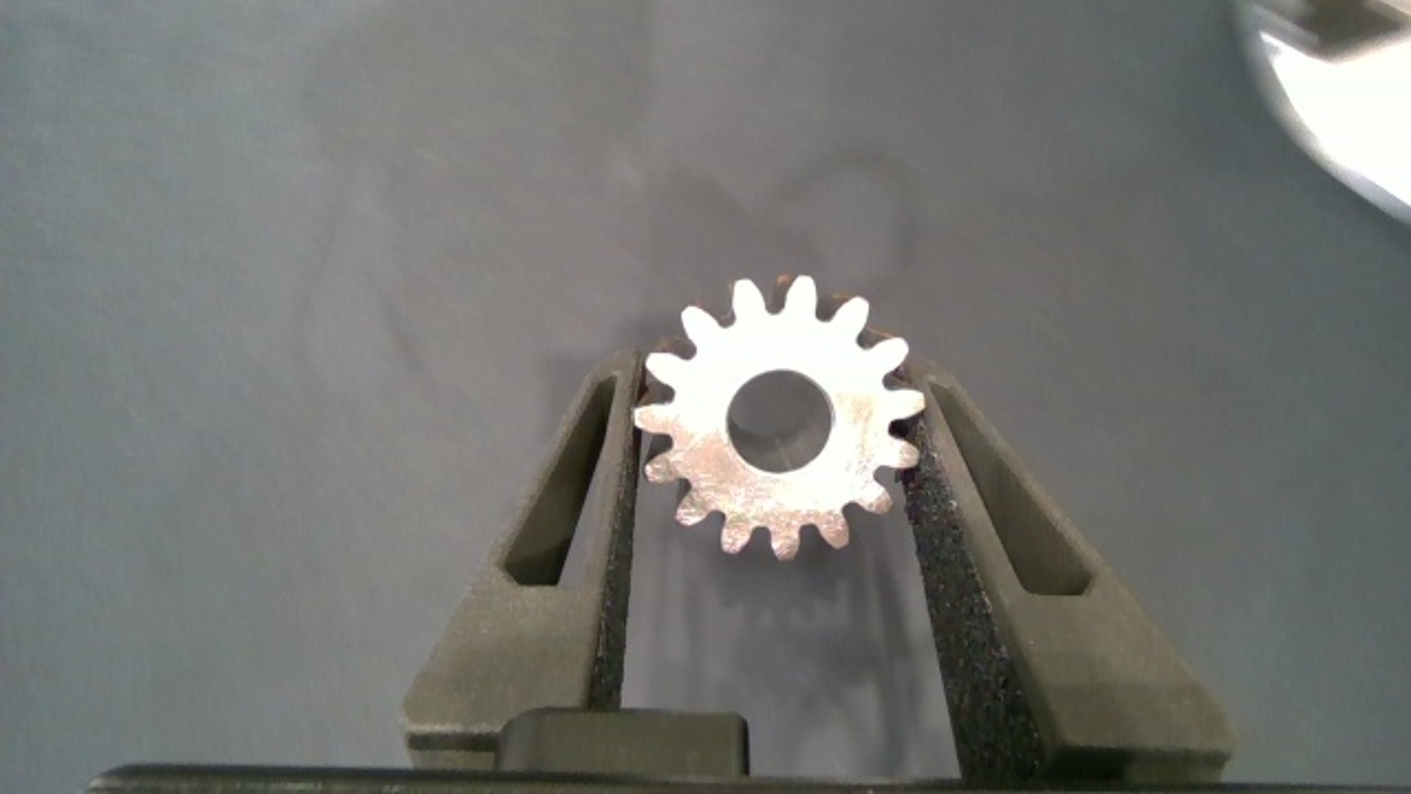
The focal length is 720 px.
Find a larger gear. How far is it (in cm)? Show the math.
Location: (766, 342)
Endpoints: (752, 282), (803, 526)
Size in pixels = √((803 − 752)² + (526 − 282)²) = 249 px
Physical size ≈ 3.6 cm
Depth = focal length × physical size ÷ size in pixels = 720 × 3.6 ÷ 249 = 10.4 cm
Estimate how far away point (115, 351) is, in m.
0.180
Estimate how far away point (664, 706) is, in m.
0.202
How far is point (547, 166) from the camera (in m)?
0.184
